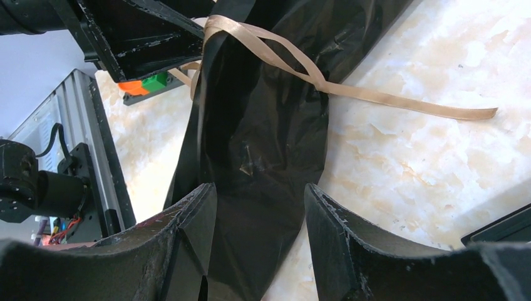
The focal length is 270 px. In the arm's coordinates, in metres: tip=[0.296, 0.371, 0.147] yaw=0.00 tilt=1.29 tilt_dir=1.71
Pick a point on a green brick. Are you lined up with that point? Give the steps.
Green brick: at (153, 84)
Where the gripper would land if lowered vertically: (318, 221)
Offset right in the picture ≈ -0.227 m
Offset up in the picture ≈ 0.207 m
Picture right, in the arm's axes = (cos(yaw), sin(yaw)) = (cos(0.00), sin(0.00)) = (1.000, 0.000)
Picture up, in the arm's axes = (-sin(yaw), cos(yaw)) = (0.000, 1.000)
Move = offset right × picture right + offset up × picture up = -0.227 × (1.000, 0.000) + 0.207 × (0.000, 1.000) = (-0.227, 0.207) m
Target = tip + move = (0.296, 0.371) + (-0.227, 0.207) = (0.069, 0.578) m
Distance to move = √((-0.227)² + 0.207²) = 0.307 m
Lined up (within 0.02 m)? 0.307 ≥ 0.02, so no
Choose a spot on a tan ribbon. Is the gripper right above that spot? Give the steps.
Tan ribbon: at (248, 34)
Where the gripper would land if lowered vertically: (318, 221)
Offset right in the picture ≈ -0.008 m
Offset up in the picture ≈ 0.110 m
Picture right, in the arm's axes = (cos(yaw), sin(yaw)) = (cos(0.00), sin(0.00)) = (1.000, 0.000)
Picture up, in the arm's axes = (-sin(yaw), cos(yaw)) = (0.000, 1.000)
Move = offset right × picture right + offset up × picture up = -0.008 × (1.000, 0.000) + 0.110 × (0.000, 1.000) = (-0.008, 0.110) m
Target = tip + move = (0.296, 0.371) + (-0.008, 0.110) = (0.288, 0.481) m
Distance to move = √((-0.008)² + 0.110²) = 0.110 m
Lined up (within 0.02 m)? 0.110 ≥ 0.02, so no
